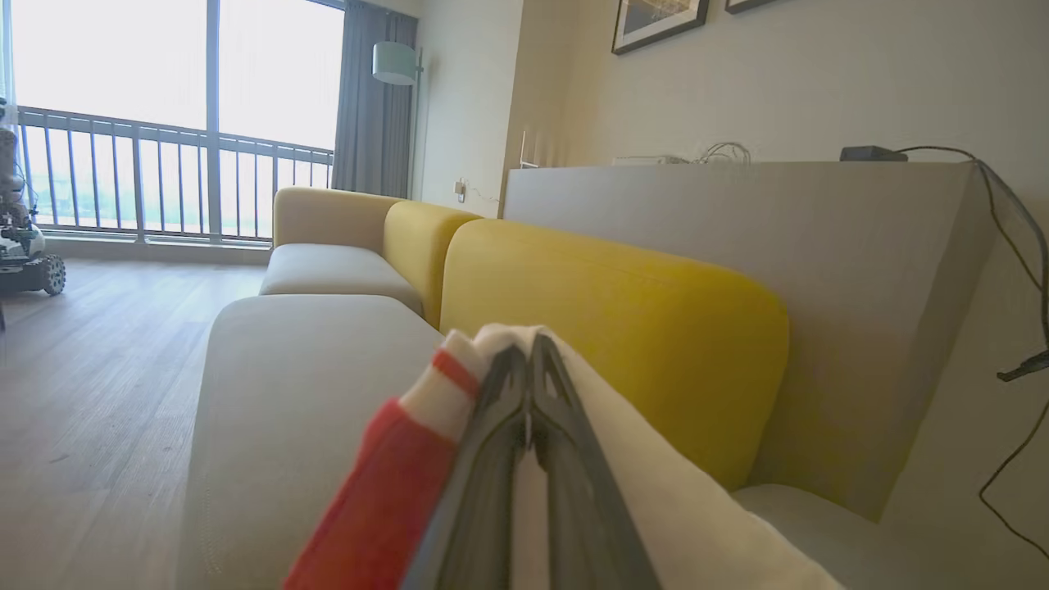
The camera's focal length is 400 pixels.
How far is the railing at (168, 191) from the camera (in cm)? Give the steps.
True size ~ 69.4 cm
Edges: (163, 235), (177, 127)
Size in the image = sqrt((177 - 163)**2 + (235 - 127)**2) = 109 px
Distance from the camera = focal length * true size / size in the image = 400 * 69.4 / 109 = 254.7 cm
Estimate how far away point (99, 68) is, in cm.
221.6
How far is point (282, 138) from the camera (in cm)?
273.6
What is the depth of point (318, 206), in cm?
213.4
